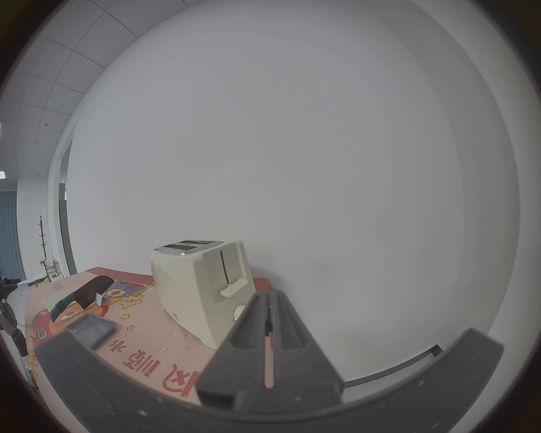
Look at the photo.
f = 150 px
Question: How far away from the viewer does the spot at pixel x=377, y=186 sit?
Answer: 0.369 meters

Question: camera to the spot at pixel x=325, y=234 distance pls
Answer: 0.405 meters

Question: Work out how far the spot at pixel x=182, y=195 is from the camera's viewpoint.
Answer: 0.459 meters

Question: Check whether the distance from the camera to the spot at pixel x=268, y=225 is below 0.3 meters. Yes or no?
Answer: No

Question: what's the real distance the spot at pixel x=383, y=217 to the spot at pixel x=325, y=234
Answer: 0.190 meters

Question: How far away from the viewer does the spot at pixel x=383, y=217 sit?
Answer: 0.371 meters

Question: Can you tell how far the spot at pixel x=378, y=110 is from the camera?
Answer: 0.348 meters

